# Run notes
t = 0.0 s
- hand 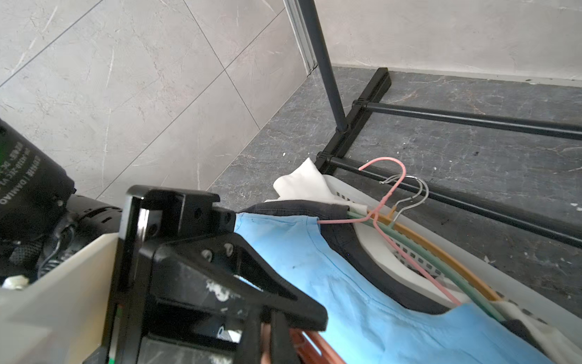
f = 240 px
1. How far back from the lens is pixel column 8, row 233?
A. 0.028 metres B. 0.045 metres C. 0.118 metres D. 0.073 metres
C.
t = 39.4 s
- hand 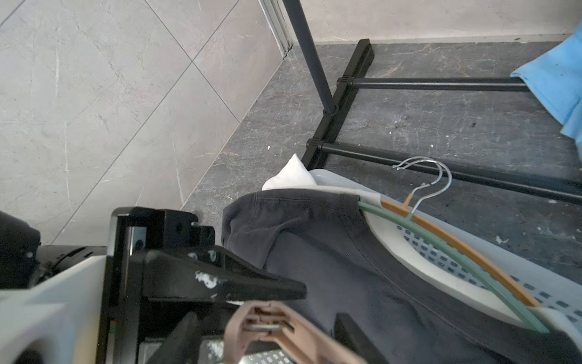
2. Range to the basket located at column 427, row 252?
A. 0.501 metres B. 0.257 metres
B.
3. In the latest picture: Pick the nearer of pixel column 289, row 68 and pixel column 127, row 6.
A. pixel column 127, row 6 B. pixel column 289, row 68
A.
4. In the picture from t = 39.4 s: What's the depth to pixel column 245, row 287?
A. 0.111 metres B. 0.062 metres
A.
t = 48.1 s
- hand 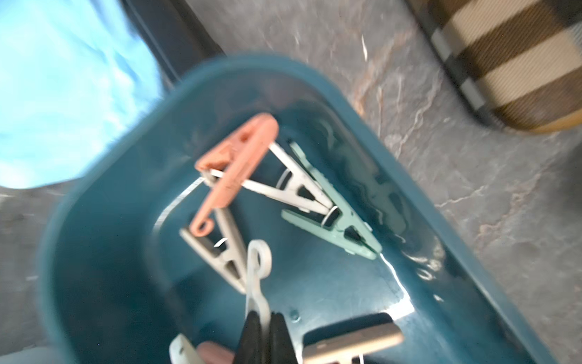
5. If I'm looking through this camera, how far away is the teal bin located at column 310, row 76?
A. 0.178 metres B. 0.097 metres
B.
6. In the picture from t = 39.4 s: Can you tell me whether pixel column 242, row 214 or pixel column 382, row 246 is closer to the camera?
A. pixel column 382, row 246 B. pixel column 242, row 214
A.
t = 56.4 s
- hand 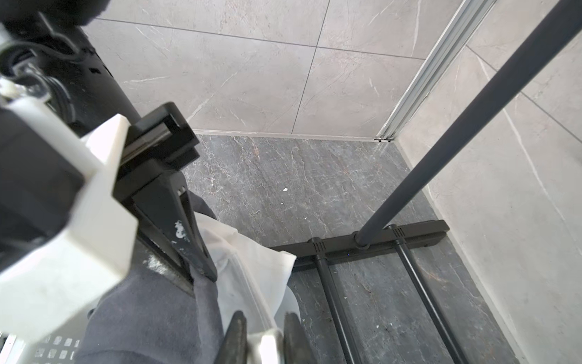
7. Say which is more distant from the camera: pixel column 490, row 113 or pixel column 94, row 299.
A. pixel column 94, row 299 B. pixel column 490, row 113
B.
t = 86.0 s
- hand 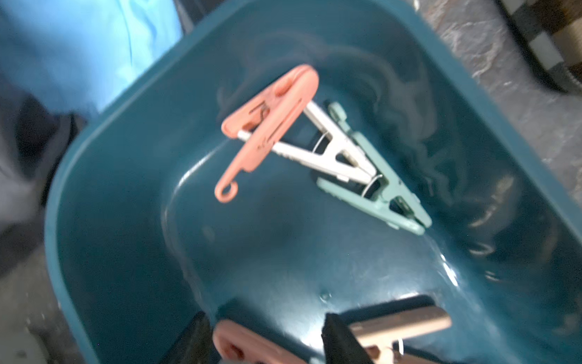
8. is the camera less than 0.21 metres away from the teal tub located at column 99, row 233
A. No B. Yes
B.
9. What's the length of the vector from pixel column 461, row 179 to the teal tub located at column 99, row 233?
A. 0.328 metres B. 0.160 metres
B.
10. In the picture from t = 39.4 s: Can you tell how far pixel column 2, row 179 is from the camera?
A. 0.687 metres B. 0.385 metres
B.
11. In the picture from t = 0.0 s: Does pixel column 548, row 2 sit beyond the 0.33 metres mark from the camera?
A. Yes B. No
A.
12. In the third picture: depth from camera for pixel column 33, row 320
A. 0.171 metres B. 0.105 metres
A.
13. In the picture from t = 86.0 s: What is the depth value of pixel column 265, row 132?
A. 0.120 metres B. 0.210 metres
A.
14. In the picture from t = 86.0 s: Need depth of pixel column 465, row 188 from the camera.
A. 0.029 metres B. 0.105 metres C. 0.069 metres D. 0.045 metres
B.
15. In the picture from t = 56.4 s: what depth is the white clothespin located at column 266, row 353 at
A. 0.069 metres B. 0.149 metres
A.
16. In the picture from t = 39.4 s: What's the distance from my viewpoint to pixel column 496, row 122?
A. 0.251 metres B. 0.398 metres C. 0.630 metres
B.
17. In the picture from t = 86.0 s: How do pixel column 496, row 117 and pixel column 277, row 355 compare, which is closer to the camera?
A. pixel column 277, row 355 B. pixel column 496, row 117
B.
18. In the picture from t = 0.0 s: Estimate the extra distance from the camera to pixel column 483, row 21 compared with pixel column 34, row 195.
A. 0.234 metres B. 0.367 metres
B.
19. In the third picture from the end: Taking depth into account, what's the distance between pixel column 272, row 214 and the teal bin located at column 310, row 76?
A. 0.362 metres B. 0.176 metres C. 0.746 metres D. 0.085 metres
D.
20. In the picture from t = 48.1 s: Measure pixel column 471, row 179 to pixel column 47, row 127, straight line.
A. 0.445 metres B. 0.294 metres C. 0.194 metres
B.
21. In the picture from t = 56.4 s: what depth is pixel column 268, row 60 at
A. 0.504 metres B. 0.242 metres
A.
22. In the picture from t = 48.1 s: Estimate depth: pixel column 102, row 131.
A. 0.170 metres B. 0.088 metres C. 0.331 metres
A.
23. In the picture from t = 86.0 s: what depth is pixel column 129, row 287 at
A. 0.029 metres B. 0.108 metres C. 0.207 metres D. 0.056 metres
B.
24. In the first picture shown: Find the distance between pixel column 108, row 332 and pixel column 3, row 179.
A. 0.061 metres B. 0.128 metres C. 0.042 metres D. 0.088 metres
D.
